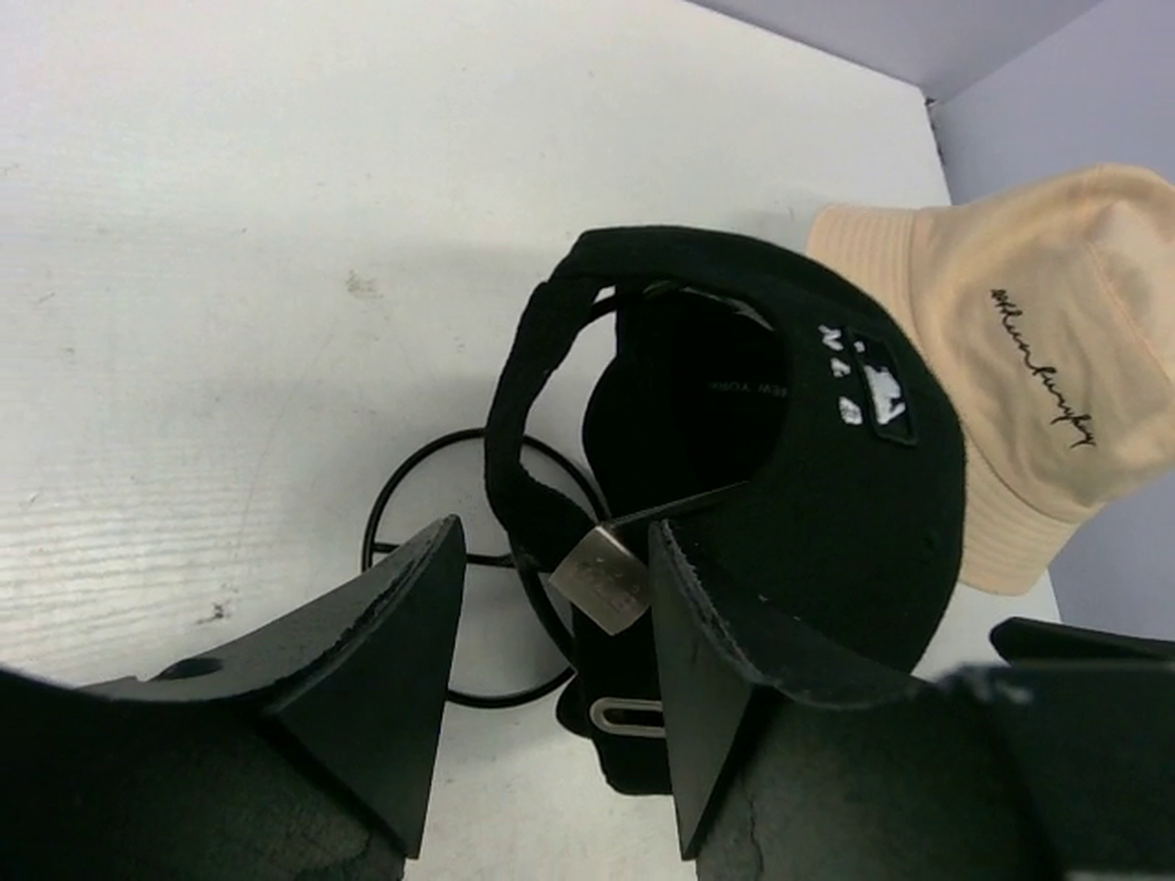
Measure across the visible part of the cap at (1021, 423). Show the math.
True span ≈ 21.9 cm
Opposite edges: (988, 199), (1044, 569)
Apparent span = √((1044 - 988)² + (569 - 199)²) = 374 px
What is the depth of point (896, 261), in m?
0.414
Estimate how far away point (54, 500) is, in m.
0.281
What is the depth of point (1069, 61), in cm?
68.5
